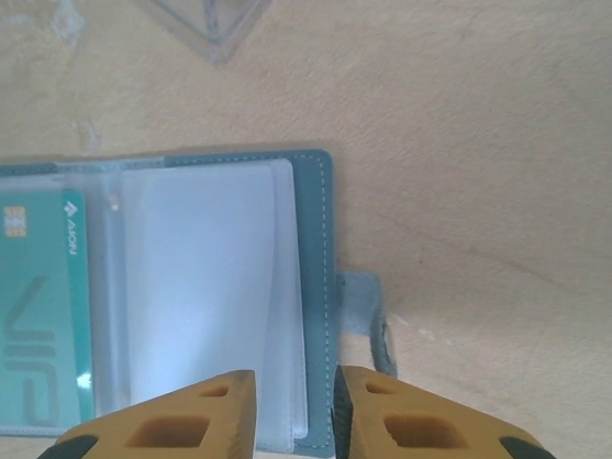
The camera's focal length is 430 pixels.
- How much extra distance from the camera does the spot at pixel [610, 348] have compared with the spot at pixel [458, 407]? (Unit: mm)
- Approximately 68 mm.
